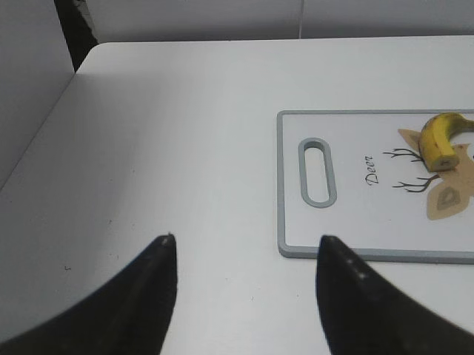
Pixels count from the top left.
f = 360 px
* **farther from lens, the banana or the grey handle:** grey handle
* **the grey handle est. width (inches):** 1.6
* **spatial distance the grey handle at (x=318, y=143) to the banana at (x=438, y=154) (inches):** 5.4
